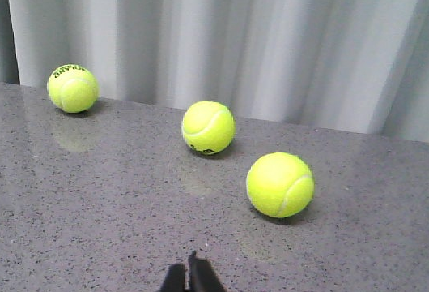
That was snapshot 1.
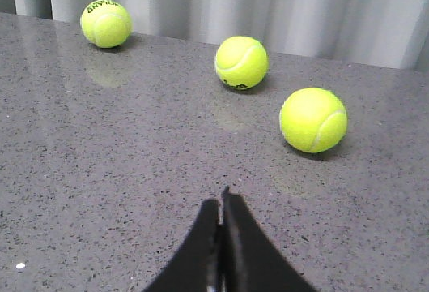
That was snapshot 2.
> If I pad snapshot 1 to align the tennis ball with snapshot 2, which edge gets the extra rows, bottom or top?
bottom
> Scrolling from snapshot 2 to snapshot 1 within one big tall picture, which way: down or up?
up
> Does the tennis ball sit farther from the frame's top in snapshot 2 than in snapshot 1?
no
